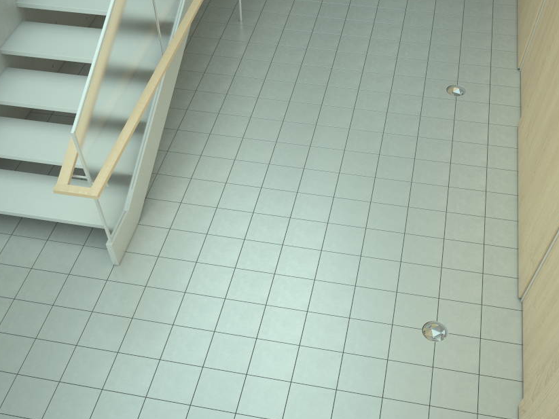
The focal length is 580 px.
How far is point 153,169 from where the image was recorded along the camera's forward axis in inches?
221

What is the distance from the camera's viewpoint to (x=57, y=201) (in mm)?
5055

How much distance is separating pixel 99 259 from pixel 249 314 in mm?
1368

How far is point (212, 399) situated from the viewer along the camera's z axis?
3.80m

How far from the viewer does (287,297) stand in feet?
14.7

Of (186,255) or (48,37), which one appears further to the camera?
(48,37)

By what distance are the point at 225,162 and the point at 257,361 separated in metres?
2.22

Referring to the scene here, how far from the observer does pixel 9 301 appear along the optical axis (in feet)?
14.7

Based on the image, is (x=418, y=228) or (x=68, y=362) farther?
(x=418, y=228)

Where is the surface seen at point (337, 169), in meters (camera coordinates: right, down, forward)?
(0.52, -0.33, 5.60)

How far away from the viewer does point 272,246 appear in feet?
16.0

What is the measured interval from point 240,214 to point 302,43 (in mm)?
2696

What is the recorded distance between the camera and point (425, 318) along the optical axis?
14.2ft

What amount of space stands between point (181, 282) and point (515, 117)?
3.68m

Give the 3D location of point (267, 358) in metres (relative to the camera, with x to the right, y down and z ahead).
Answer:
(-0.09, 1.03, 4.06)

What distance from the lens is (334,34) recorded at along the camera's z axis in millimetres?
7274

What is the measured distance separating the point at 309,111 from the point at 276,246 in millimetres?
1832

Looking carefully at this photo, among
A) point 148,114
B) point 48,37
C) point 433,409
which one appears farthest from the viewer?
point 48,37

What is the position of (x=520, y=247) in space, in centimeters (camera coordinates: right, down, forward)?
(192, 30, 477)

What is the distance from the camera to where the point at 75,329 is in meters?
4.27

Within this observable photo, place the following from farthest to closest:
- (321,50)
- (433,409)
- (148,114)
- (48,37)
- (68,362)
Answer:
(321,50) → (48,37) → (148,114) → (68,362) → (433,409)

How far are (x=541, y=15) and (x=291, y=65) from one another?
2.42 m

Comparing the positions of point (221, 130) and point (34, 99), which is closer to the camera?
point (34, 99)
